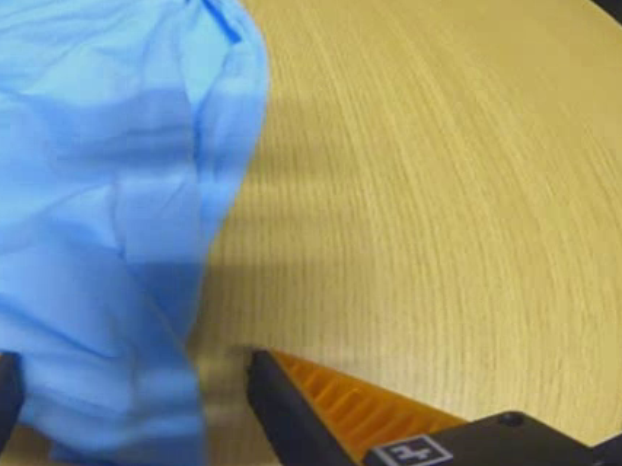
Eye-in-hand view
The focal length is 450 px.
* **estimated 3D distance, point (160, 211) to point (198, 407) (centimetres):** 9.1
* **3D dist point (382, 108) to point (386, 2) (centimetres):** 15.6
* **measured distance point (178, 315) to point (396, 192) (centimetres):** 11.9
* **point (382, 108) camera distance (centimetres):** 23.9
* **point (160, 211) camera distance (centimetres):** 17.5
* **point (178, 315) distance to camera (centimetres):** 15.9
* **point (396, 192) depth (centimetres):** 21.0
